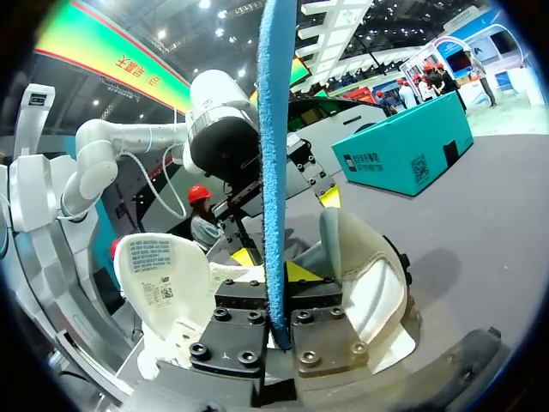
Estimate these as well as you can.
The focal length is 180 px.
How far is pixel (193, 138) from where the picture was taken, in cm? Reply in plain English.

From where the picture was taken, pixel (193, 138) is about 14.5 cm away.

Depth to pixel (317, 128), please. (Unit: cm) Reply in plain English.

From the lens, pixel (317, 128) is about 239.3 cm away.

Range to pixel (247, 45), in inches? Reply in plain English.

In this image, the depth of pixel (247, 45) is roughly 171.0 in.

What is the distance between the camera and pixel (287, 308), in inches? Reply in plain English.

The estimated depth of pixel (287, 308) from the camera is 3.0 in.

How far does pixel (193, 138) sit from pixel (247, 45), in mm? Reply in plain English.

The segment joining pixel (247, 45) and pixel (193, 138) has a length of 6506 mm.

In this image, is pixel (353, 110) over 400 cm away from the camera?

no

